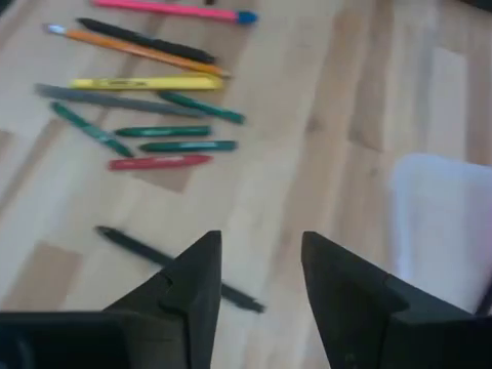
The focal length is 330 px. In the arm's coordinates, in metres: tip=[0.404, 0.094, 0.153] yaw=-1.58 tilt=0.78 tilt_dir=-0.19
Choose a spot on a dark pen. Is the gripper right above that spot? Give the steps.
Dark pen: pixel (234, 295)
Where the gripper would land: (208, 292)
Error right in the picture ≈ 0.018 m
Error up in the picture ≈ -0.003 m
Picture right, in the arm's axes = (cos(yaw), sin(yaw)) = (cos(-1.58), sin(-1.58)) = (-0.009, -1.000)
Picture up, in the arm's axes = (-sin(yaw), cos(yaw)) = (1.000, -0.009)
Move = error right × picture right + error up × picture up = 0.018 × (-0.009, -1.000) + (-0.003) × (1.000, -0.009) = (-0.003, -0.018) m
Target = tip + move = (0.404, 0.094) + (-0.003, -0.018) = (0.401, 0.076) m
Length of the move = √((-0.003)² + (-0.018)²) = 0.018 m
Lined up (within 0.02 m)? 0.018 < 0.02, so yes
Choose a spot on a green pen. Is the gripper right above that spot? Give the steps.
Green pen: pixel (92, 131)
Where the gripper would land: (208, 292)
Error right in the picture ≈ -0.106 m
Error up in the picture ≈ 0.132 m
Picture right, in the arm's axes = (cos(yaw), sin(yaw)) = (cos(-1.58), sin(-1.58)) = (-0.009, -1.000)
Picture up, in the arm's axes = (-sin(yaw), cos(yaw)) = (1.000, -0.009)
Move = error right × picture right + error up × picture up = -0.106 × (-0.009, -1.000) + 0.132 × (1.000, -0.009) = (0.133, 0.105) m
Target = tip + move = (0.404, 0.094) + (0.133, 0.105) = (0.537, 0.199) m
Length of the move = √(0.133² + 0.105²) = 0.169 m
Lined up (within 0.02 m)? 0.169 ≥ 0.02, so no
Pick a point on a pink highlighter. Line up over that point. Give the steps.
Pink highlighter: pixel (241, 16)
Where the gripper would land: (208, 292)
Error right in the picture ≈ 0.026 m
Error up in the picture ≈ 0.292 m
Picture right, in the arm's axes = (cos(yaw), sin(yaw)) = (cos(-1.58), sin(-1.58)) = (-0.009, -1.000)
Picture up, in the arm's axes = (-sin(yaw), cos(yaw)) = (1.000, -0.009)
Move = error right × picture right + error up × picture up = 0.026 × (-0.009, -1.000) + 0.292 × (1.000, -0.009) = (0.292, -0.029) m
Target = tip + move = (0.404, 0.094) + (0.292, -0.029) = (0.696, 0.065) m
Length of the move = √(0.292² + (-0.029)²) = 0.293 m
Already lined up (within 0.02 m)? 0.293 ≥ 0.02, so no
